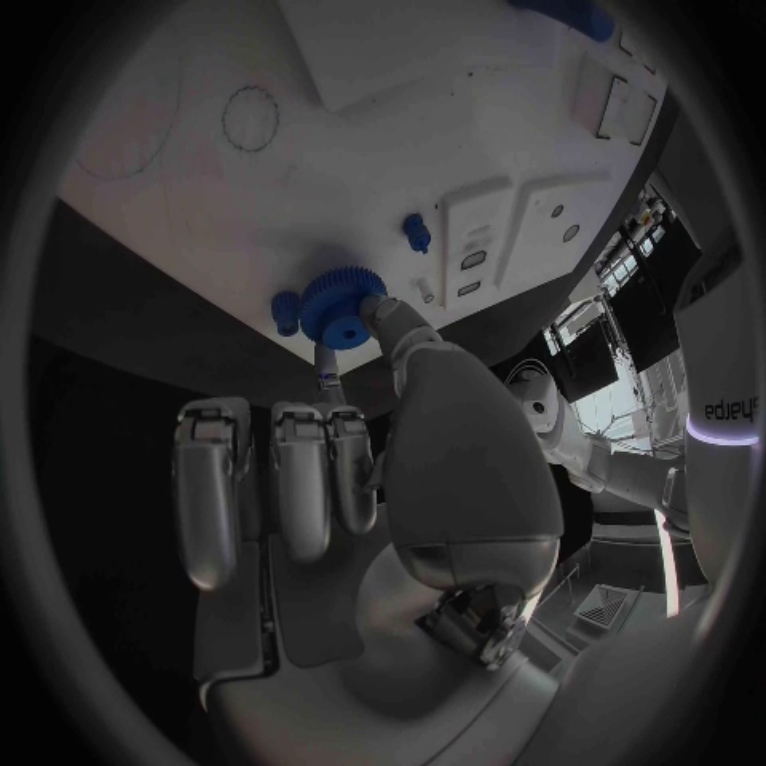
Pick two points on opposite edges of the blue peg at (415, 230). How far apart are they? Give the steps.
Real size ≈ 2.2 cm
Opposite edges: (409, 216), (425, 252)
Size in the image = √((425 - 409)² + (252 - 216)²) = 39 px
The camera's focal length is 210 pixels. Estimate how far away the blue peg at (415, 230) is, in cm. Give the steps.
Distance from the camera = focal length · real size / size in the image = 210 · 2.2 / 39 = 11.8 cm
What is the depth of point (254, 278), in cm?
11.8
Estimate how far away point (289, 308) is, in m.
0.138
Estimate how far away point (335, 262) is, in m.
0.134
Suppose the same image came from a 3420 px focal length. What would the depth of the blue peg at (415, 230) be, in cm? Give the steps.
Distance from the camera = focal length · real size / size in the image = 3420 · 2.2 / 39 = 192.9 cm
